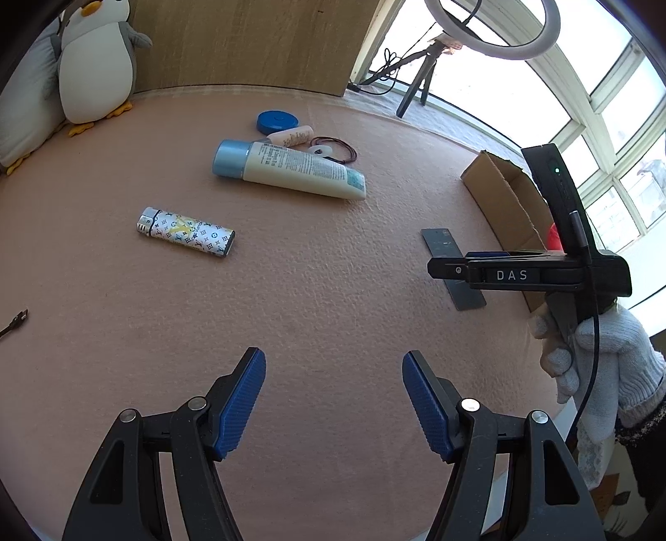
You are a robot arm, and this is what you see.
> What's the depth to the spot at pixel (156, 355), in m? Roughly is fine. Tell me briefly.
0.13 m, roughly.
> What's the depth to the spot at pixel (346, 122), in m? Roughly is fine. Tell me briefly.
0.33 m, roughly.
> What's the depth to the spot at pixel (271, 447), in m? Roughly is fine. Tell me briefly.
0.13 m, roughly.
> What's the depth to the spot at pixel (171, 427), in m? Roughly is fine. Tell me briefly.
0.06 m, roughly.
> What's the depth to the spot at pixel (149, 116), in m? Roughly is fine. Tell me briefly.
0.23 m, roughly.
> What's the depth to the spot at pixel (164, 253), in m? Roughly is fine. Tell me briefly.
0.16 m, roughly.
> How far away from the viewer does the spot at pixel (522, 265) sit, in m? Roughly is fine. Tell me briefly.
0.13 m.
